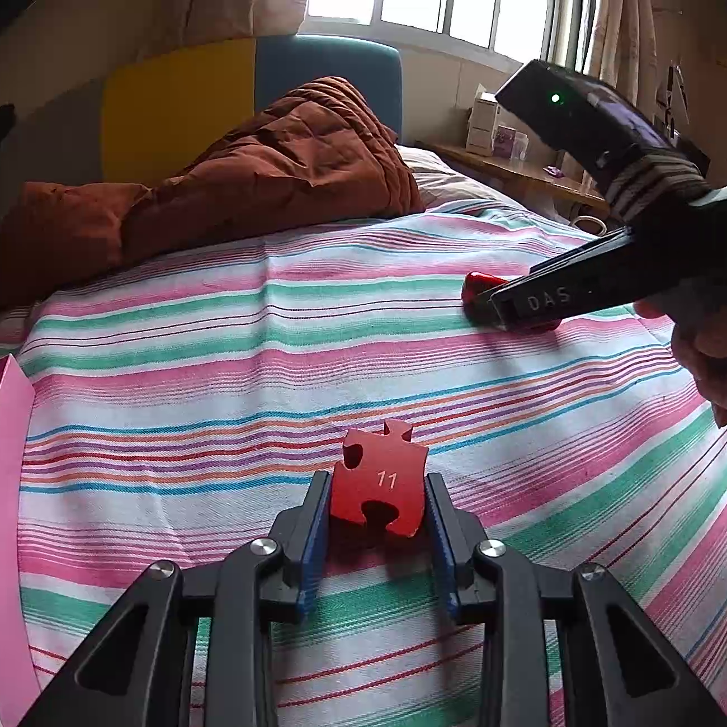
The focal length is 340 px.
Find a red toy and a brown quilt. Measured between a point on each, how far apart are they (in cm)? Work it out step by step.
Red toy: at (383, 468), depth ≈ 11.8 cm
Brown quilt: at (315, 160), depth ≈ 29.9 cm
Gap in the image plane ≈ 27.8 cm
Depth gap = 29.9 − 11.8 = 18.1 cm
Distance = √(gap in the image plane² + depth gap²) = √(27.8² + 18.1²) = 33.2 cm
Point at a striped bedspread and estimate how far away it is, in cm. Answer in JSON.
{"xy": [196, 382], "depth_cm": 15.0}
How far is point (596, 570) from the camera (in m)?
0.063
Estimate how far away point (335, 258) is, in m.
0.240
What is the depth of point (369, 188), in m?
0.305
